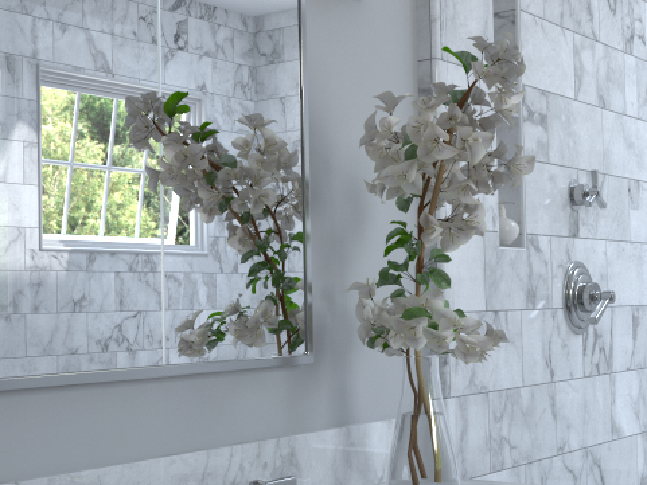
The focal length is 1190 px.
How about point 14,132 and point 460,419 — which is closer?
point 14,132

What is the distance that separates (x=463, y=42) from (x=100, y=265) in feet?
14.6

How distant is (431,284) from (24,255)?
3.37ft

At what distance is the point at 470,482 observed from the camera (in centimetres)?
212

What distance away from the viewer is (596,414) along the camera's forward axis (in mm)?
5057

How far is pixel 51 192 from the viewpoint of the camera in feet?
4.88

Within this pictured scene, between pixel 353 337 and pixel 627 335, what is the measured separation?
135 inches

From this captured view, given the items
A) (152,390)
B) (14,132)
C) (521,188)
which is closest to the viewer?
(14,132)

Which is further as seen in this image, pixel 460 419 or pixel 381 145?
pixel 460 419

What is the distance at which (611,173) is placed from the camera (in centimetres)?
562

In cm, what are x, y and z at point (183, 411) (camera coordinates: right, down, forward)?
(-20, 25, 172)

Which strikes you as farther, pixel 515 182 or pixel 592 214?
pixel 592 214

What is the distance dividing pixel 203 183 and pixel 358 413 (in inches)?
22.8

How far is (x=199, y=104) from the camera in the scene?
1740mm

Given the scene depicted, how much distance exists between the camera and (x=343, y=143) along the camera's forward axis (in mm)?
2102

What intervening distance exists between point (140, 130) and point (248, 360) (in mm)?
398

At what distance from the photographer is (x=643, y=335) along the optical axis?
533 centimetres

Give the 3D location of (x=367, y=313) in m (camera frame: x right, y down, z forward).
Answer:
(0.07, 0.12, 1.99)

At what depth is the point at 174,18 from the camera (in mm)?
1702

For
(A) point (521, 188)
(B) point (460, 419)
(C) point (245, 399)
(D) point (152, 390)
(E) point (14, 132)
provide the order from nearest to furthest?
(E) point (14, 132) → (D) point (152, 390) → (C) point (245, 399) → (B) point (460, 419) → (A) point (521, 188)

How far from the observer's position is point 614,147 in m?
5.69

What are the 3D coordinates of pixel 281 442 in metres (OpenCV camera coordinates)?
(-0.07, 0.32, 1.88)

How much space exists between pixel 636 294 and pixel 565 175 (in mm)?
621
